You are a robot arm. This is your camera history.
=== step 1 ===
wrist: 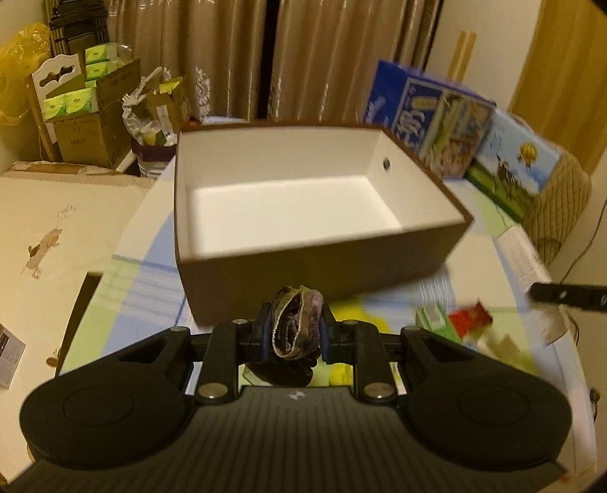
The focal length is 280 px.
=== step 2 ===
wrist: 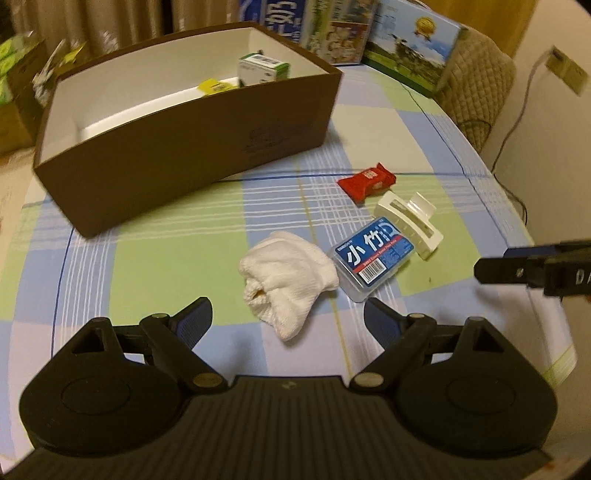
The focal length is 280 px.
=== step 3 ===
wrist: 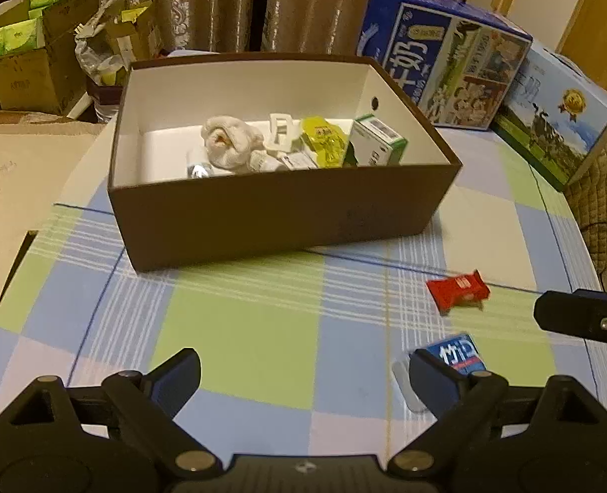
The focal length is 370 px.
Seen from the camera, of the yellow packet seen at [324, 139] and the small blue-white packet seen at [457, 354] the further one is the yellow packet.
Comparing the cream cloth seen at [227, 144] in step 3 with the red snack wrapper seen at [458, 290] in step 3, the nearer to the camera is the red snack wrapper.
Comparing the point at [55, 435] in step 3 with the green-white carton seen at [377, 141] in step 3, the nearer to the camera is the point at [55, 435] in step 3.
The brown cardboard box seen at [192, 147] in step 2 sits 10 inches from the camera.
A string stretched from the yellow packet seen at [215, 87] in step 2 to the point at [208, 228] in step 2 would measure 10 inches.
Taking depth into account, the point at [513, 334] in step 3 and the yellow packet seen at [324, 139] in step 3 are 14 inches apart.
